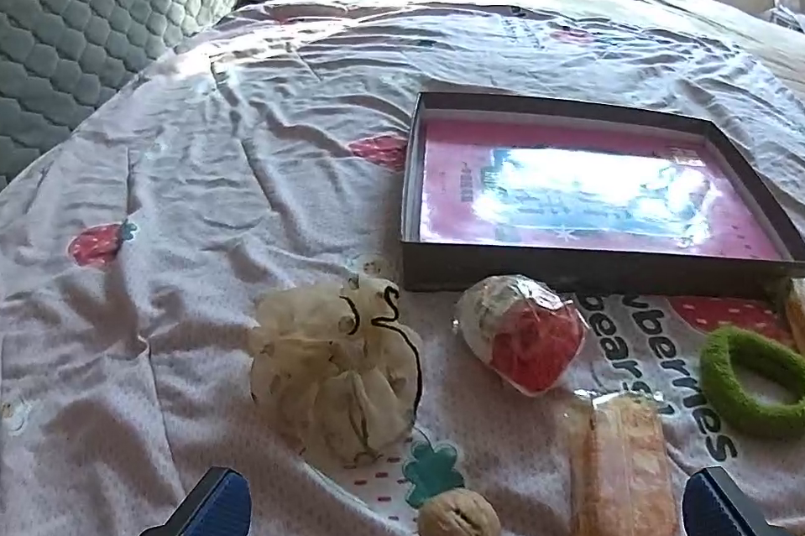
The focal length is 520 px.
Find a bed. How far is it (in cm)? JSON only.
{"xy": [60, 385], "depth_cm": 23.5}
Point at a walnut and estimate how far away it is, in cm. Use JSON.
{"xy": [459, 532], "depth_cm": 19.4}
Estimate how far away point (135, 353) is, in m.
0.259
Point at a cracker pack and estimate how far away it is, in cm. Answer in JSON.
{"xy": [620, 494], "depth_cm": 20.2}
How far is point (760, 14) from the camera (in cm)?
227.4
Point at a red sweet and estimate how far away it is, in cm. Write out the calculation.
Pixel: (522, 335)
Opposite edges: (491, 369), (542, 287)
Size in the image = sqrt((542 - 491)**2 + (369 - 287)**2) = 97 px
Real size ~ 5.0 cm
Distance = focal length * real size / size in the image = 520 * 5.0 / 97 = 26.8 cm
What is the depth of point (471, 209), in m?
0.381
